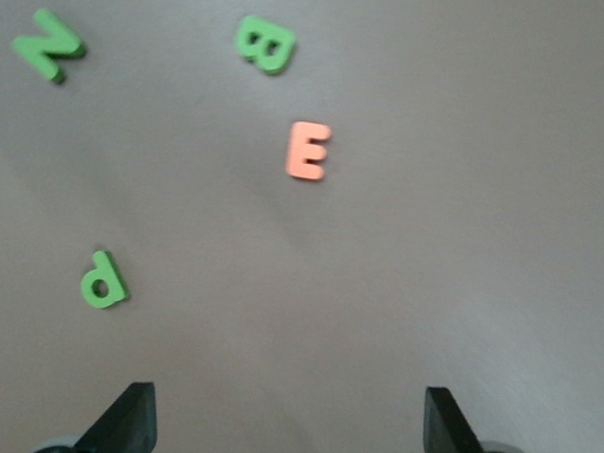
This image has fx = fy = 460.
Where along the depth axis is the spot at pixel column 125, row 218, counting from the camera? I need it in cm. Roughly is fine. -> I'd say 28 cm.
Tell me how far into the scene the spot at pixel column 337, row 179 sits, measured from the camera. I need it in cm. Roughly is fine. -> About 27 cm from the camera.
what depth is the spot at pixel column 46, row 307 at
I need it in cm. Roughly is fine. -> It's 29 cm away.
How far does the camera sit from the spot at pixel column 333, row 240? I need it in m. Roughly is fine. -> The camera is 0.28 m from the spot at pixel column 333, row 240.
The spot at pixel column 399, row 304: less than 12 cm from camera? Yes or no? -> no
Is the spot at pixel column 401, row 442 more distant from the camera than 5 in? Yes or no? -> yes
